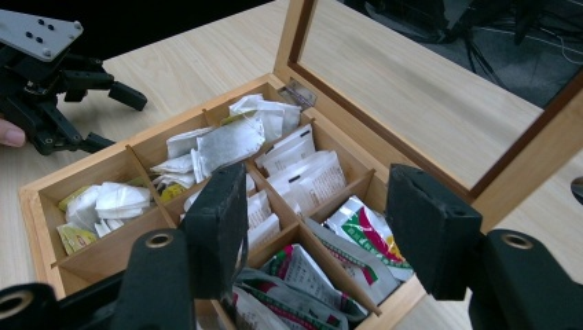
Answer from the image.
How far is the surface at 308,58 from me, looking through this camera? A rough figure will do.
approx. 0.28m
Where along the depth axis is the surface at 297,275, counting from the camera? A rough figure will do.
approx. 0.18m
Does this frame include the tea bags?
yes
